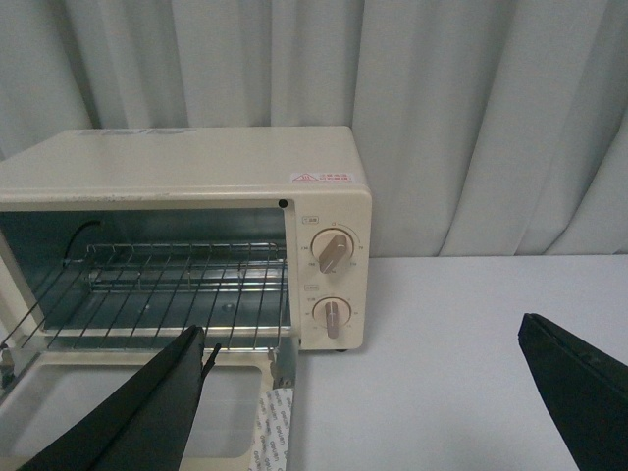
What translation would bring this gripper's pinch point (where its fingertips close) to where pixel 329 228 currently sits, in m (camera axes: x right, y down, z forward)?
(0.004, -0.032, 0.225)

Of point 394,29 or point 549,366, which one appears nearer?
point 549,366

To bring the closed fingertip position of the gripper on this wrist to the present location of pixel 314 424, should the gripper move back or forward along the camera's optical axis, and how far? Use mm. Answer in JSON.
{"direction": "forward", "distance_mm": 262}

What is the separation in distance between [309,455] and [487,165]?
389mm

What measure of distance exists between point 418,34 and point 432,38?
0.017 m

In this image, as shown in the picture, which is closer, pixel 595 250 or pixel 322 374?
pixel 322 374

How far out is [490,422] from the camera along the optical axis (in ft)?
1.202

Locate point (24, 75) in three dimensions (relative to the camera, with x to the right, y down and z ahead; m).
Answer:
(-0.325, -0.185, 0.433)

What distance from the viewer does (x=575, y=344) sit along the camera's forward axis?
0.083 metres

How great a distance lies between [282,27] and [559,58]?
0.298 meters

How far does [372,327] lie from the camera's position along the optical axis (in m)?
0.474

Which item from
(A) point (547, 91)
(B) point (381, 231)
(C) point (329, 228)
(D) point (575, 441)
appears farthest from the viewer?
(B) point (381, 231)

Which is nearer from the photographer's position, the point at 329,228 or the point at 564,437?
the point at 564,437

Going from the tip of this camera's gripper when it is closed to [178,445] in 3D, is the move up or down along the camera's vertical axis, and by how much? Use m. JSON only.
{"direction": "down", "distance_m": 0.022}

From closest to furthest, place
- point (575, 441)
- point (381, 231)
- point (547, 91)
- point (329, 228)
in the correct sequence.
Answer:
point (575, 441) → point (329, 228) → point (547, 91) → point (381, 231)

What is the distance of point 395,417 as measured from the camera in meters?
0.370

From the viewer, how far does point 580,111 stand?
468 mm

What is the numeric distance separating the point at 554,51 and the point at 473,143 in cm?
12.7

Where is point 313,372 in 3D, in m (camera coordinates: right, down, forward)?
(-0.001, 0.140, 0.414)

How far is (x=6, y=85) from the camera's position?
44.0 cm

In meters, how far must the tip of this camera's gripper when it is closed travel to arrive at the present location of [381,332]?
0.383

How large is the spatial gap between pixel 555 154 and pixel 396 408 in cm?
37.8

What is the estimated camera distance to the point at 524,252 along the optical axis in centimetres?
60.3

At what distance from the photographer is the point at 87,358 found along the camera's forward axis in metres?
0.379

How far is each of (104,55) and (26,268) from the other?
0.827 ft

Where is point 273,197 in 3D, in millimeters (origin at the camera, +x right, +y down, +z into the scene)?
(-33, -34, 310)

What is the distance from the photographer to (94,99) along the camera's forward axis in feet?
1.553
